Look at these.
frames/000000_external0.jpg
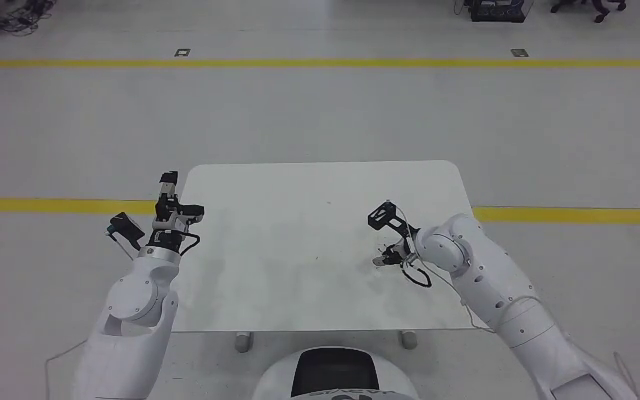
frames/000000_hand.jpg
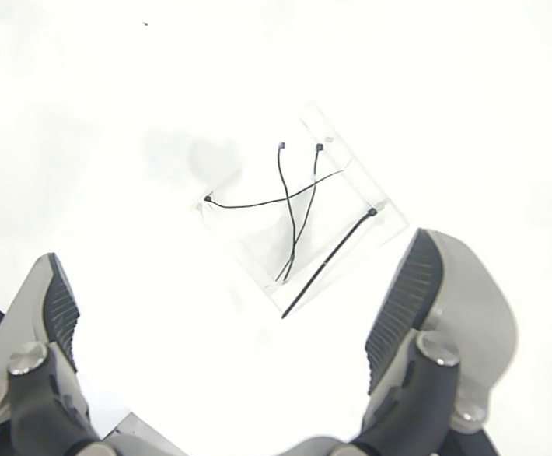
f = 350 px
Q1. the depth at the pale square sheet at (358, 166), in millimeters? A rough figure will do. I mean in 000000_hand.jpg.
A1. 244 millimetres

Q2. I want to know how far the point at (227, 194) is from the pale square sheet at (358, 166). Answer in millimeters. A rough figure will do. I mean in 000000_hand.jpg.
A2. 91 millimetres

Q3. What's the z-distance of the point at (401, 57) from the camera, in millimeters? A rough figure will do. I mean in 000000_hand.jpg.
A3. 231 millimetres

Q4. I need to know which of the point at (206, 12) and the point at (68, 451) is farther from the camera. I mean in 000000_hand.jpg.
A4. the point at (206, 12)

